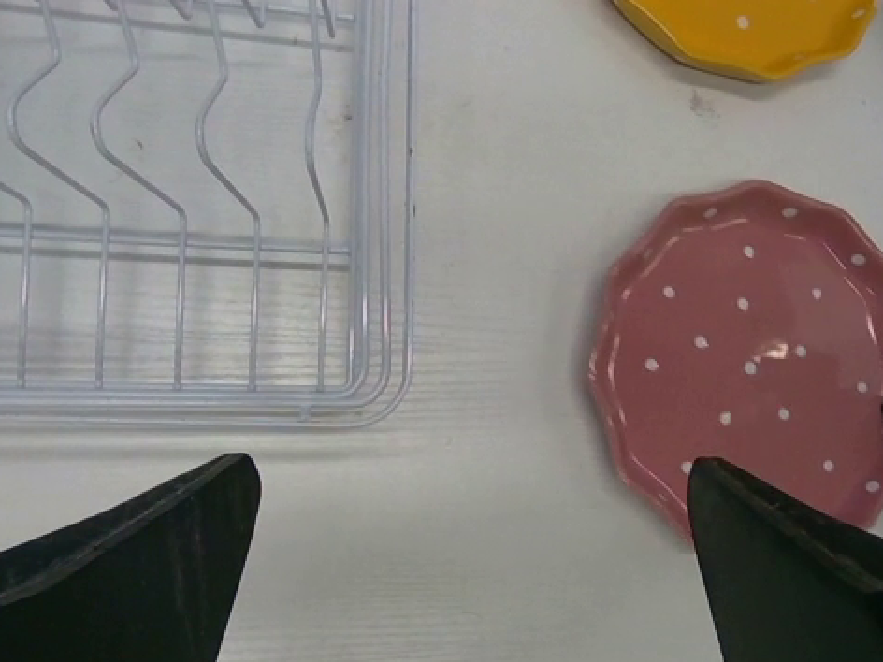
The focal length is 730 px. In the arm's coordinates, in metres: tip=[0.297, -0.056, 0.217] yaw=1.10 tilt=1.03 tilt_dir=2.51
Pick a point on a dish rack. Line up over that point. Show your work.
Dish rack: pixel (163, 116)
Going straight down, the gripper lands at: (378, 473)
Gap right in the image ≈ -0.102 m
Gap up in the image ≈ 0.161 m
Image right, in the arm's axes = (cos(yaw), sin(yaw)) = (cos(1.10), sin(1.10)) = (0.454, 0.891)
Image up, in the arm's axes = (-sin(yaw), cos(yaw)) = (-0.891, 0.454)
Move = gap right * image right + gap up * image up = -0.102 * (0.454, 0.891) + 0.161 * (-0.891, 0.454) = (-0.190, -0.018) m
Target = tip + move = (0.297, -0.056) + (-0.190, -0.018) = (0.107, -0.074) m
Distance to move = sqrt((-0.190)^2 + (-0.018)^2) = 0.191 m
Lined up before moving (within 0.02 m)? 0.191 >= 0.02, so no
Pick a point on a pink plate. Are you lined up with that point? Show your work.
Pink plate: pixel (758, 331)
Going straight down, the gripper lands at: (378, 473)
Gap right in the image ≈ 0.195 m
Gap up in the image ≈ 0.075 m
Image right, in the arm's axes = (cos(yaw), sin(yaw)) = (cos(1.10), sin(1.10)) = (0.454, 0.891)
Image up, in the arm's axes = (-sin(yaw), cos(yaw)) = (-0.891, 0.454)
Move = gap right * image right + gap up * image up = 0.195 * (0.454, 0.891) + 0.075 * (-0.891, 0.454) = (0.022, 0.208) m
Target = tip + move = (0.297, -0.056) + (0.022, 0.208) = (0.319, 0.152) m
Distance to move = sqrt(0.022^2 + 0.208^2) = 0.209 m
Lined up (within 0.02 m)? 0.209 >= 0.02, so no
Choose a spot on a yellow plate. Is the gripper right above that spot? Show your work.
Yellow plate: pixel (741, 0)
Going straight down, the gripper lands at: (378, 473)
Gap right in the image ≈ 0.189 m
Gap up in the image ≈ 0.259 m
Image right, in the arm's axes = (cos(yaw), sin(yaw)) = (cos(1.10), sin(1.10)) = (0.454, 0.891)
Image up, in the arm's axes = (-sin(yaw), cos(yaw)) = (-0.891, 0.454)
Move = gap right * image right + gap up * image up = 0.189 * (0.454, 0.891) + 0.259 * (-0.891, 0.454) = (-0.145, 0.286) m
Target = tip + move = (0.297, -0.056) + (-0.145, 0.286) = (0.152, 0.230) m
Distance to move = sqrt((-0.145)^2 + 0.286^2) = 0.321 m
Lined up (within 0.02 m)? 0.321 >= 0.02, so no
